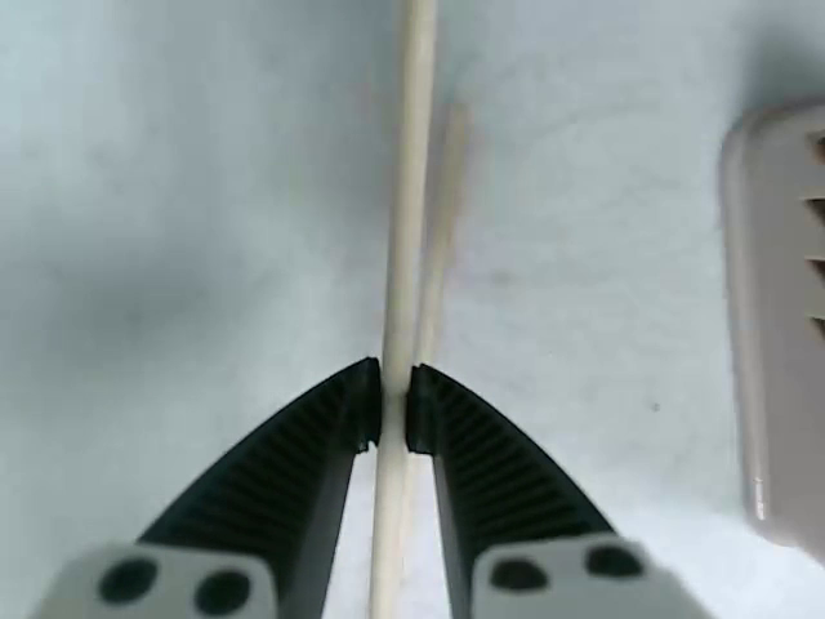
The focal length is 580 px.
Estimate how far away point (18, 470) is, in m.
0.163
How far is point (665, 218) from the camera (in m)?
0.178
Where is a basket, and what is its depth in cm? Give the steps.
Location: (780, 324)
Edge pixels: (772, 108), (772, 540)
Size in pixels = 540 - 108 = 432 px
Actual size ~ 14.0 cm
Depth = focal length * actual size / size in pixels = 580 * 14.0 / 432 = 18.8 cm
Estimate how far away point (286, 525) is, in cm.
8.8
